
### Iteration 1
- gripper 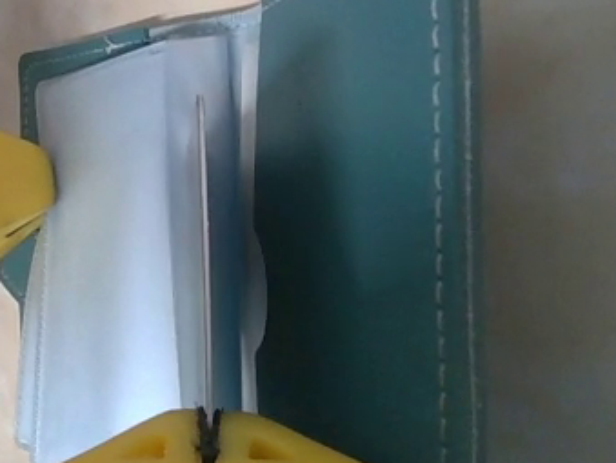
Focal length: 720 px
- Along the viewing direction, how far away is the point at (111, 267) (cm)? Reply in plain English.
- The point at (111, 267) has a depth from the camera of 15.1 centimeters.
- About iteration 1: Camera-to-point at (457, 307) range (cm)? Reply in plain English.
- The image puts the point at (457, 307) at a depth of 8.6 centimeters.

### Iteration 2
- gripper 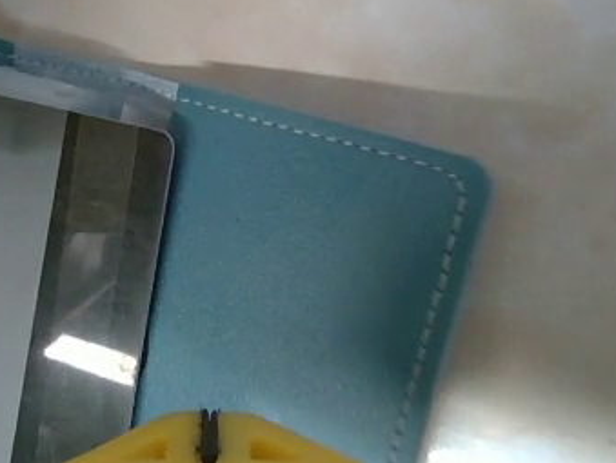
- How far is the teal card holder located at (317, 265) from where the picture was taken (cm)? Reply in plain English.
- The image puts the teal card holder located at (317, 265) at a depth of 13.0 centimeters.
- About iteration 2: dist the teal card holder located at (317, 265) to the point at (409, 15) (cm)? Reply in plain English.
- The straight-line distance between the teal card holder located at (317, 265) and the point at (409, 15) is 4.6 centimeters.

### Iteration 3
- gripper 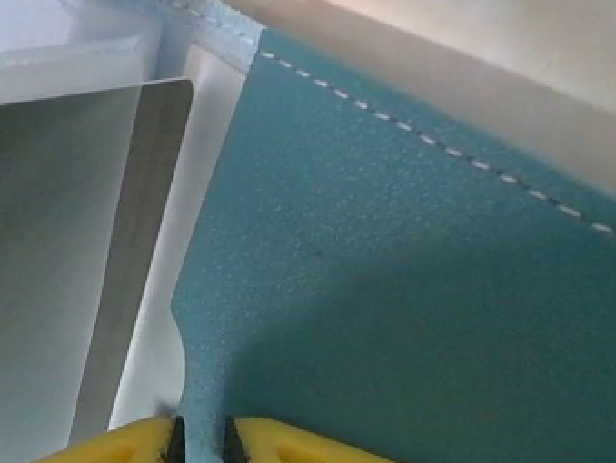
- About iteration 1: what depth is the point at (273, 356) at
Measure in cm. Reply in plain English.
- The distance between the lens and the point at (273, 356) is 12.4 centimeters.
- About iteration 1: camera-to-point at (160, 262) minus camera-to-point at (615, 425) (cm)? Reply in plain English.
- The point at (160, 262) is farther from the camera than the point at (615, 425) by 3.5 centimeters.
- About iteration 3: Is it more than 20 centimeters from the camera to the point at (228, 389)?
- No.
